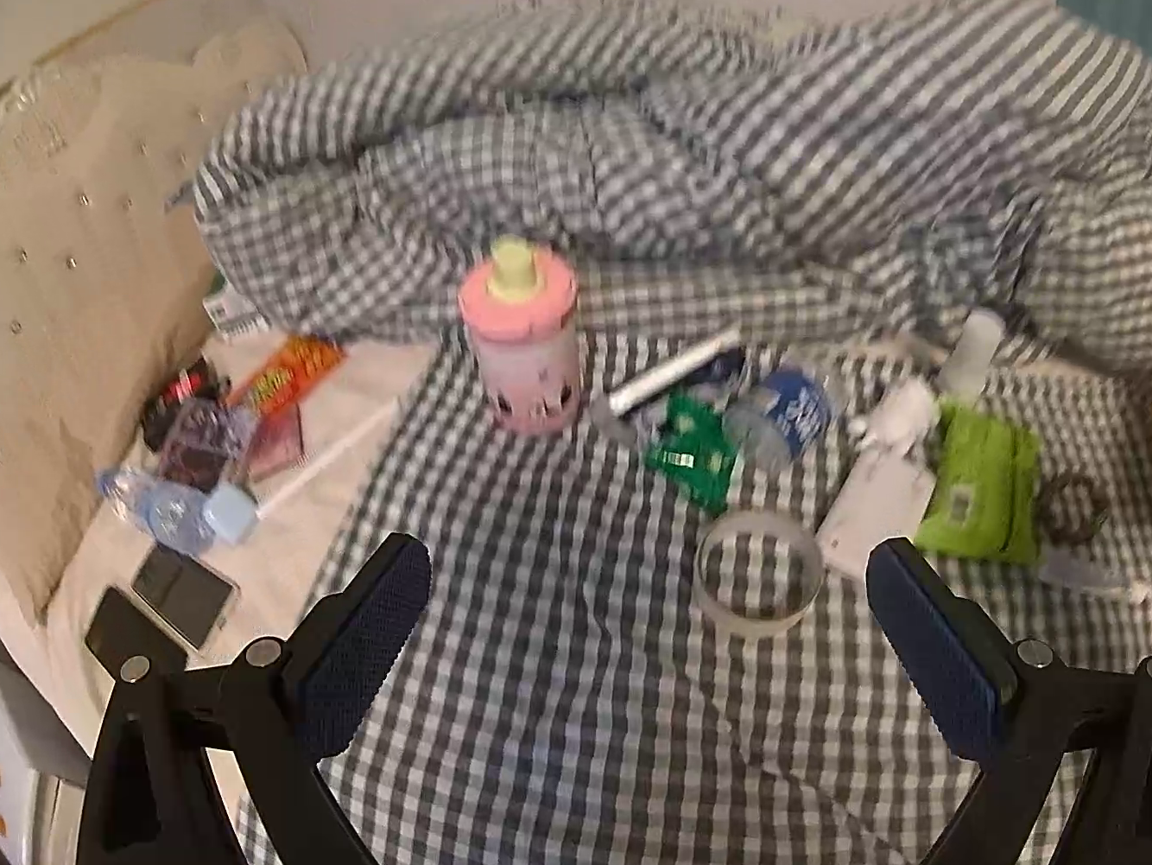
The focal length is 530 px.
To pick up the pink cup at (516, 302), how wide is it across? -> It measures about 7.6 cm.
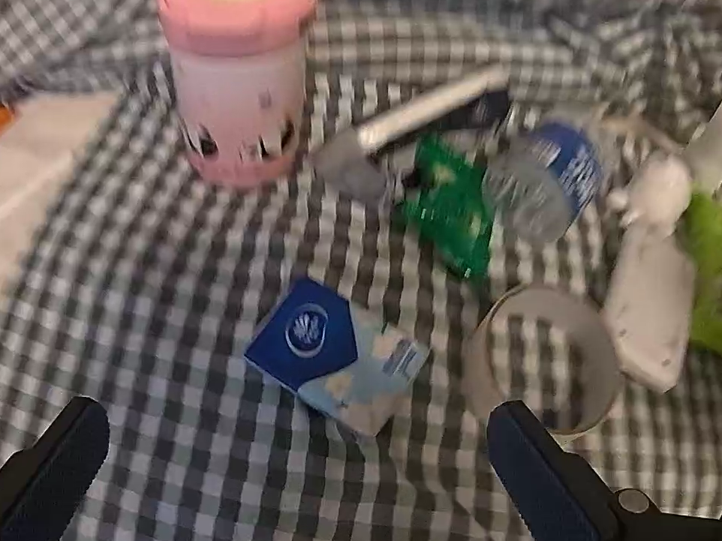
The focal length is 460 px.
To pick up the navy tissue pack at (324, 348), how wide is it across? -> It measures about 5.2 cm.
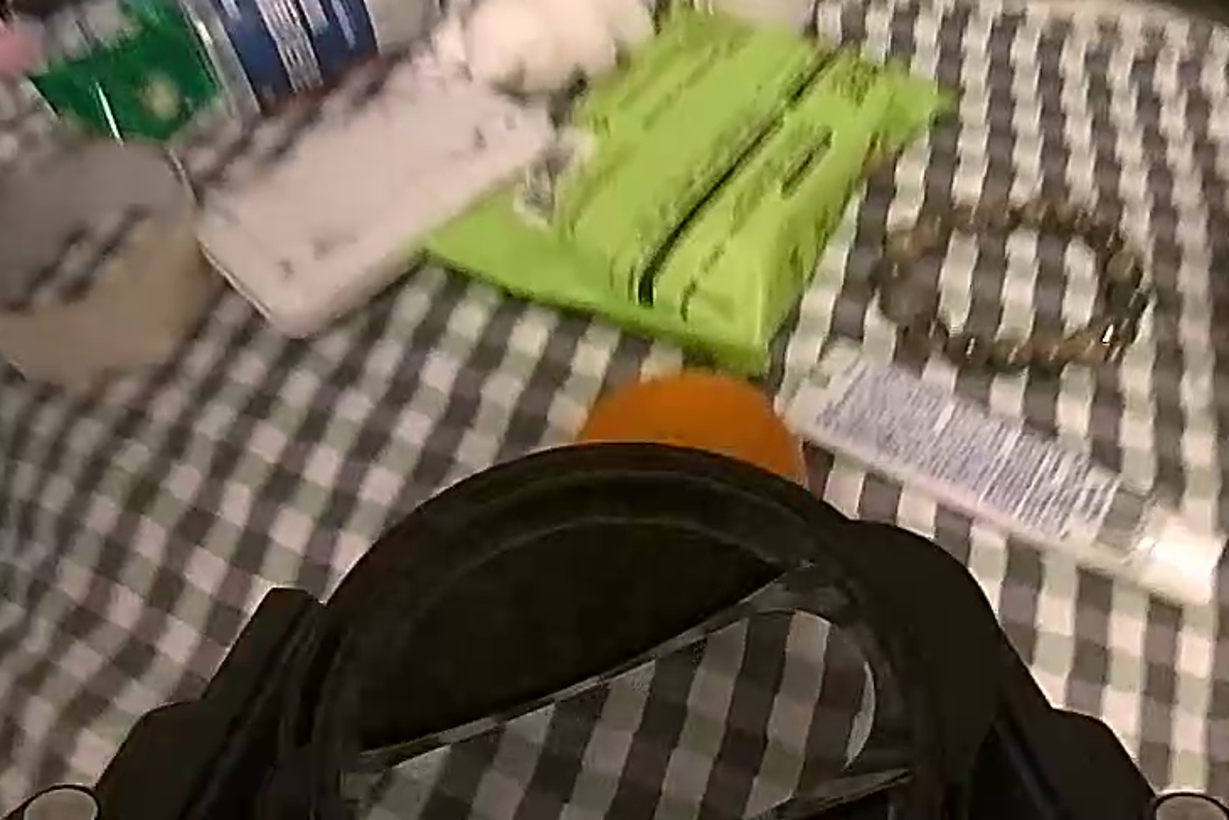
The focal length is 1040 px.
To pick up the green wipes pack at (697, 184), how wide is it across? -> It measures about 8.3 cm.
